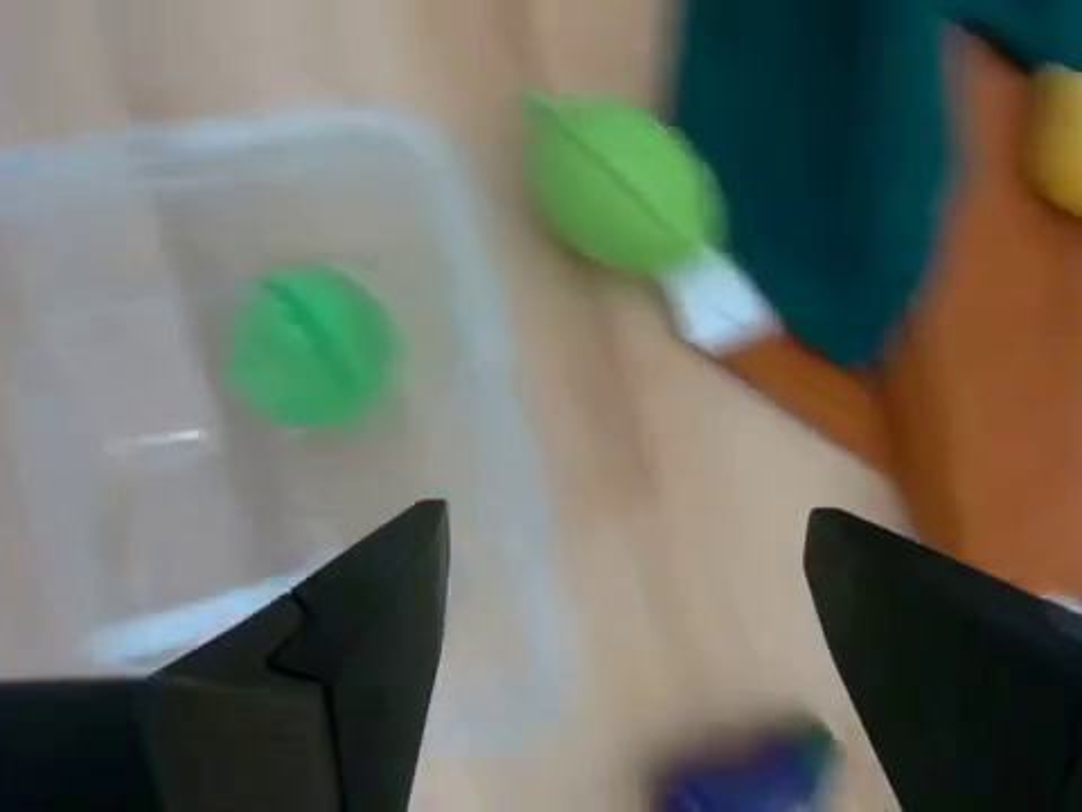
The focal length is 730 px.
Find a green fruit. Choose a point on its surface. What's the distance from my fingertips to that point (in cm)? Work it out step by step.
Where the fingertips would meet: at (625, 534), depth ≈ 10.9 cm
Green fruit: at (621, 183), depth ≈ 22.5 cm
Ahead = object depth - fingertip depth = 22.5 - 10.9 = 11.6 cm
Right of the fingertips ≈ 1.0 cm
Down from the fingertips ≈ -8.8 cm
Straight-line distance = √(ahead² + right² + down²) = √(11.6² + 1.0² + (-8.8)²) = 14.6 cm
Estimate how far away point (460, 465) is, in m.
0.256
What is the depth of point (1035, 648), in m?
0.066
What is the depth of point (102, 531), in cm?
23.4
